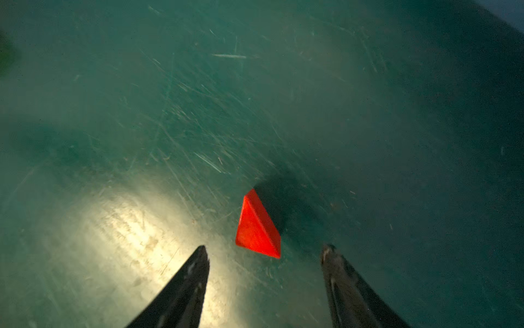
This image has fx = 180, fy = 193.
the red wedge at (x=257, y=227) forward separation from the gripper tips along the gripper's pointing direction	16 millimetres.
